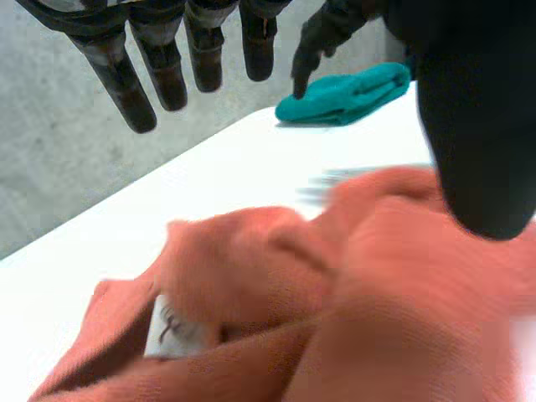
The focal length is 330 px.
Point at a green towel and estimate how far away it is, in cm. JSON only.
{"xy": [336, 100], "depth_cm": 53.7}
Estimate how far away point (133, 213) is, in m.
0.54
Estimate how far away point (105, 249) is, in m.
0.44
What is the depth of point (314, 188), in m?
0.40
